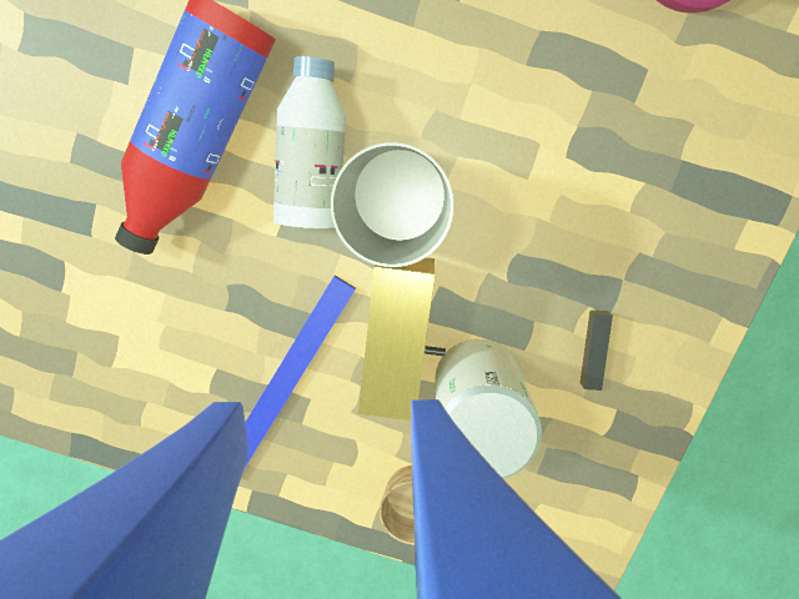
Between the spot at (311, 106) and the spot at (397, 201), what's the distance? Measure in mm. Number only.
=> 102
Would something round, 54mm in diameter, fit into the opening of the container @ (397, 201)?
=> Yes
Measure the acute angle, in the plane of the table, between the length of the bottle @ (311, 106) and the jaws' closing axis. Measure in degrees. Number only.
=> 84
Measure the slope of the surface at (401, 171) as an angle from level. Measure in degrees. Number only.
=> 0
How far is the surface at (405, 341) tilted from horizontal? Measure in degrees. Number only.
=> 0
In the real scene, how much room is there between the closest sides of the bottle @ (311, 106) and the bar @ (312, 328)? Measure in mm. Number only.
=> 45
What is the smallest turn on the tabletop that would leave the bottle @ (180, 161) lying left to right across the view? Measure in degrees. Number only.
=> 61
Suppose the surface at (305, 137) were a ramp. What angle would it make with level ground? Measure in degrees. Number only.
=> 3
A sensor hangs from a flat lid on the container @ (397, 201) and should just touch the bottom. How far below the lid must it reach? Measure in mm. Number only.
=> 96
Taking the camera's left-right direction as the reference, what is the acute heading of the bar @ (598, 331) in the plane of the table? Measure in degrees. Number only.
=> 87
